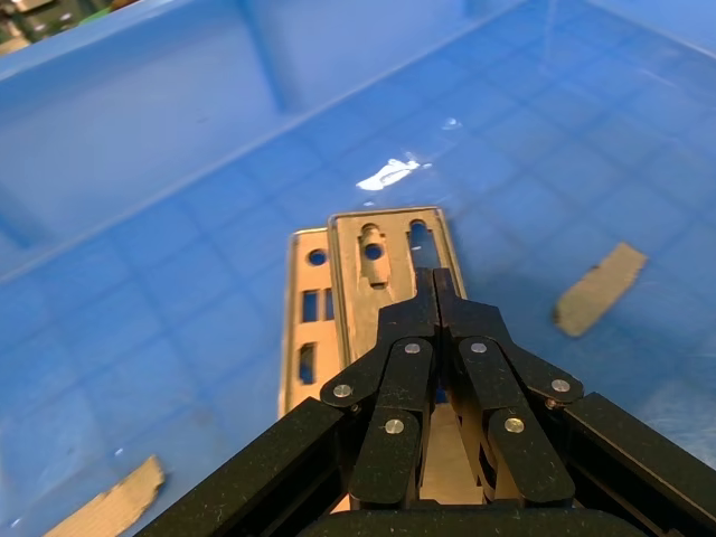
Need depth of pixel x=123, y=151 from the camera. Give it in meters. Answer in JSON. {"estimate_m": 0.226}
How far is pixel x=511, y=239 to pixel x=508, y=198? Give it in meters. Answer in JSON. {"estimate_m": 0.024}
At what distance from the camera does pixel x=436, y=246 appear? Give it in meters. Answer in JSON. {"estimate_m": 0.198}
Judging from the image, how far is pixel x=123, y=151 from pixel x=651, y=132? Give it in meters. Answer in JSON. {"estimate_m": 0.251}
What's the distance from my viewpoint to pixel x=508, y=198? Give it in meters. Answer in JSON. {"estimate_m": 0.222}
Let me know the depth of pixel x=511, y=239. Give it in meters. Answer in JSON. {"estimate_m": 0.209}
